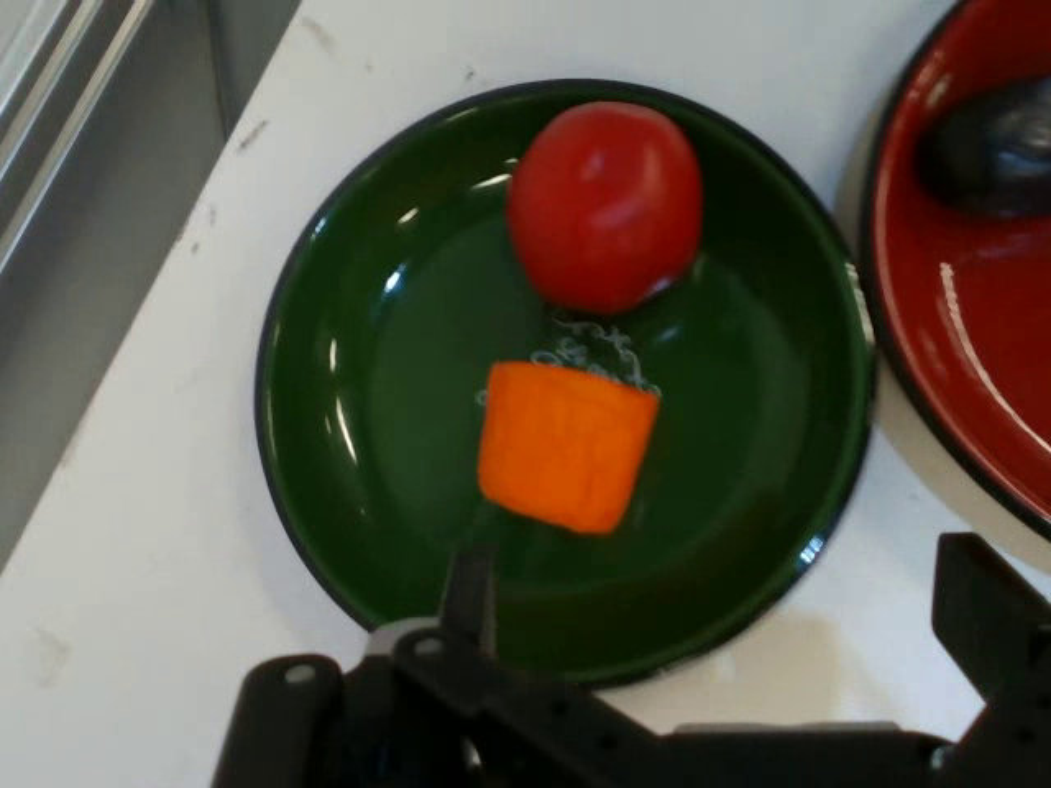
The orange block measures two inches across.
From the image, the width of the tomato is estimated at three inches.
